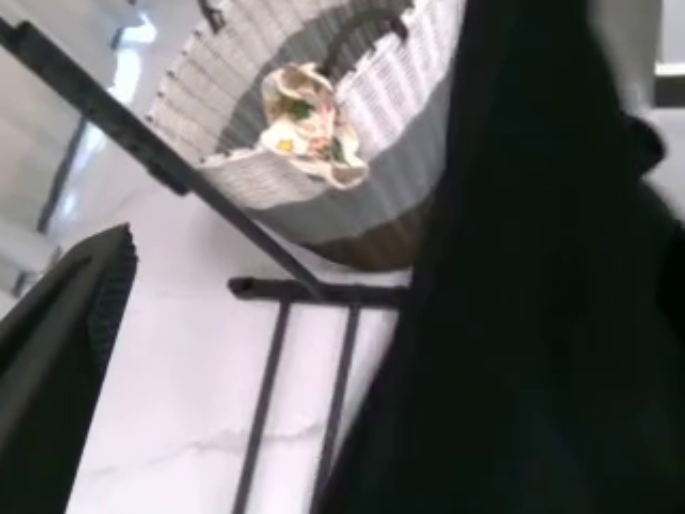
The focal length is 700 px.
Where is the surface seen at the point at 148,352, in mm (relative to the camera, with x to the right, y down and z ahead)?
(-386, 192, 1385)

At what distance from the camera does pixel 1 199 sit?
1.34m

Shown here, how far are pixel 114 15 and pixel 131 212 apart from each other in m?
0.45

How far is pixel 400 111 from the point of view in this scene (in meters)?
0.94

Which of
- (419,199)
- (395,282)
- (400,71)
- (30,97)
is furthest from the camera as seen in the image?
(30,97)

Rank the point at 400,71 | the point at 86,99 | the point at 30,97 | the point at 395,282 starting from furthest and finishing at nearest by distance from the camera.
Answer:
the point at 30,97 → the point at 395,282 → the point at 400,71 → the point at 86,99

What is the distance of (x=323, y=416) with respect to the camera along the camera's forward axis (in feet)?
3.90

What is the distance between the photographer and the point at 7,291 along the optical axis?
1.37 m

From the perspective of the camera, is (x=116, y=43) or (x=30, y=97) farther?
(x=116, y=43)

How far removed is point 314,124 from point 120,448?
82.3 centimetres

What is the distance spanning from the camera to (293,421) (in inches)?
47.52

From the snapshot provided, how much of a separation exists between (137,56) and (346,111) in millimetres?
973

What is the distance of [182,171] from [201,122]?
22.4cm

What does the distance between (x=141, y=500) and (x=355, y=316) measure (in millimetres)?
513

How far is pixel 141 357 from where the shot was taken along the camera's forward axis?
138.7 centimetres

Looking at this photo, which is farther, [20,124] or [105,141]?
[105,141]

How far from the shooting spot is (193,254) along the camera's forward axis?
1446 mm

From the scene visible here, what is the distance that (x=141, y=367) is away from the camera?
1377 mm

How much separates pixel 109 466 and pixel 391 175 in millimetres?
788

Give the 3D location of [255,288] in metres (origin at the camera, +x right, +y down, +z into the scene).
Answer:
(-0.166, 0.061, 1.330)

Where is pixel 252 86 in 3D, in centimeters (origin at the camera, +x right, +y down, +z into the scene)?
(-14.6, -28.0, 114.2)

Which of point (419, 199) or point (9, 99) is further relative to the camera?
point (9, 99)

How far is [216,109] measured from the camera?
110.4 cm
